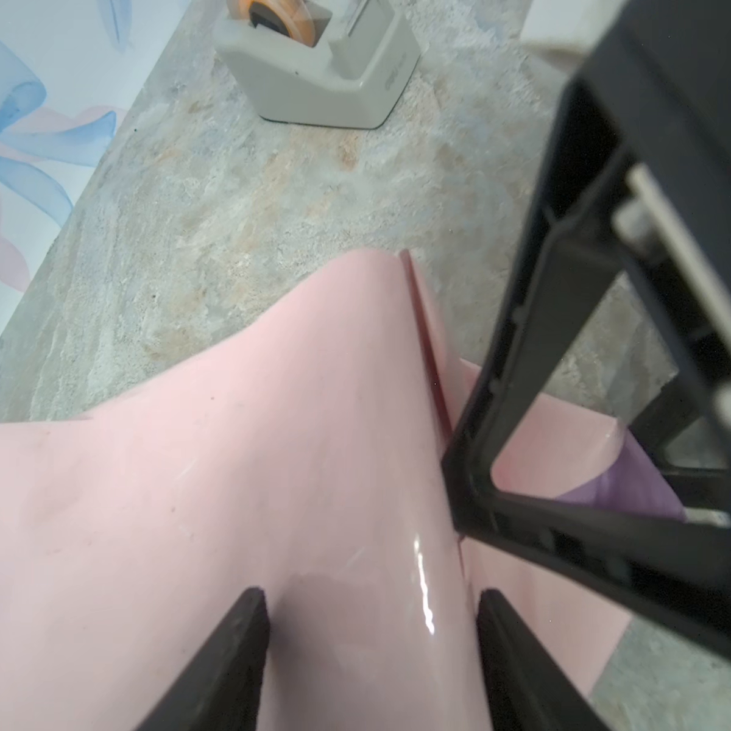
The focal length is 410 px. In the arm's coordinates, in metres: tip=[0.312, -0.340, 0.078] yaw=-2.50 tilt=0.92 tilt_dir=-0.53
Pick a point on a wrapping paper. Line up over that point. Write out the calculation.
Wrapping paper: at (253, 470)
Going straight down, the gripper lands at: (459, 577)
Offset right in the image ≈ -0.039 m
Offset up in the image ≈ 0.031 m
Image right, in the arm's axes = (cos(yaw), sin(yaw)) = (cos(-2.50), sin(-2.50)) = (-0.801, -0.598)
Image up, in the arm's axes = (-sin(yaw), cos(yaw)) = (0.598, -0.801)
Move = offset right × image right + offset up × image up = -0.039 × (-0.801, -0.598) + 0.031 × (0.598, -0.801) = (0.050, -0.002) m
Target = tip + move = (0.312, -0.340) + (0.050, -0.002) = (0.362, -0.342) m
Distance to move = √(0.050² + (-0.002)²) = 0.050 m
Already lined up (within 0.02 m)? 0.050 ≥ 0.02, so no
